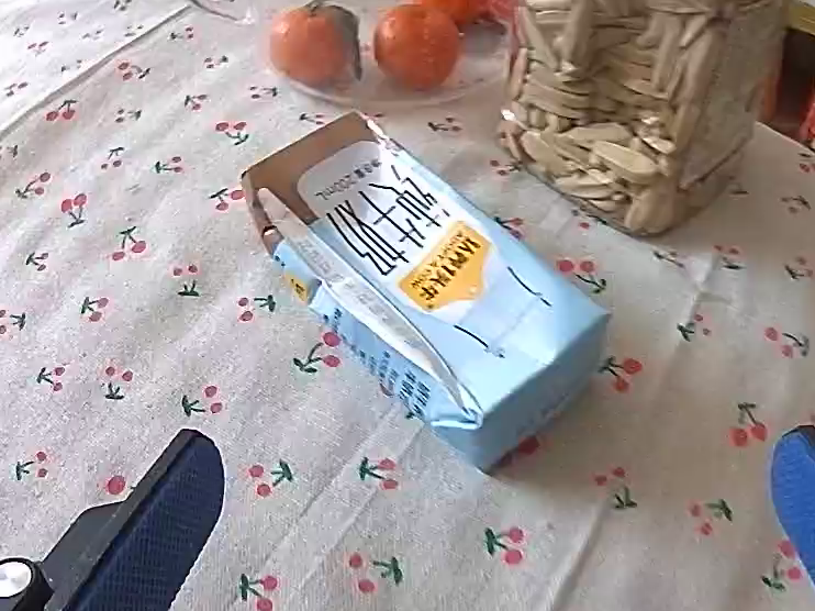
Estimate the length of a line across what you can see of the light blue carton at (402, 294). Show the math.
Real size ~ 5.5 cm
Opposite edges: (355, 354), (474, 207)
Size in pixels = sqrt((474 - 355)**2 + (354 - 207)**2) = 189 px
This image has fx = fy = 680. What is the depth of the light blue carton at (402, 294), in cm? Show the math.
Distance = focal length * real size / size in pixels = 680 * 5.5 / 189 = 19.8 cm
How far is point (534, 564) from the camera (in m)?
0.165
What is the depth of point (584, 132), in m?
0.242
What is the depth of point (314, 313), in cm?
21.3
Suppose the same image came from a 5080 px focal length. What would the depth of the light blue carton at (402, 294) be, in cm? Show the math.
Distance = focal length * real size / size in pixels = 5080 * 5.5 / 189 = 147.8 cm
